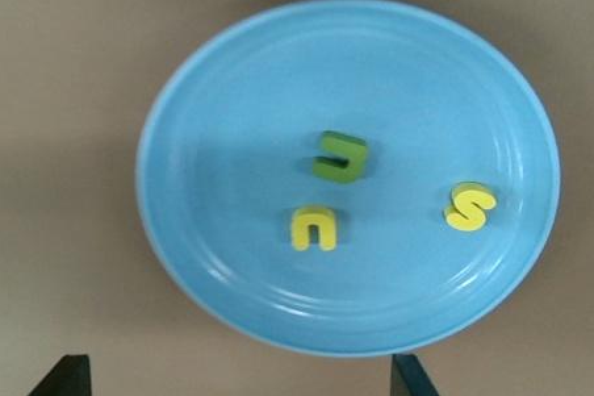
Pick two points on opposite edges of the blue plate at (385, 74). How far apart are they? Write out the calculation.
Physical size: about 19.3 cm
Edges: (137, 176), (559, 176)
Apparent size = 559 - 137 = 422 px
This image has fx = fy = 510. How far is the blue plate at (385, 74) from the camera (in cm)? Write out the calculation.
Distance = focal length * physical size / apparent size = 510 * 19.3 / 422 = 23.3 cm
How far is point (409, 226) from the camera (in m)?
0.265
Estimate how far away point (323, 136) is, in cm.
24.0
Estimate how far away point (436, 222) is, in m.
0.261
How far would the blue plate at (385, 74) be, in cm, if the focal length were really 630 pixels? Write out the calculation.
Distance = focal length * physical size / apparent size = 630 * 19.3 / 422 = 28.8 cm
